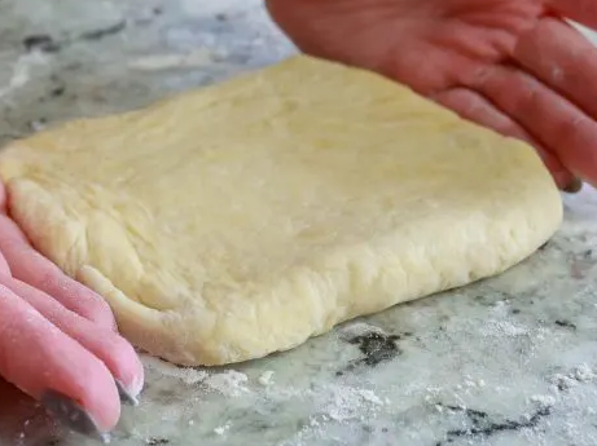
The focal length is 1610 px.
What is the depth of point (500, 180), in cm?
60.5
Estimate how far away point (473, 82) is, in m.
0.68
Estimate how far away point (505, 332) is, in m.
0.55
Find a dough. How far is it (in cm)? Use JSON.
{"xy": [277, 207], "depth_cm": 59.7}
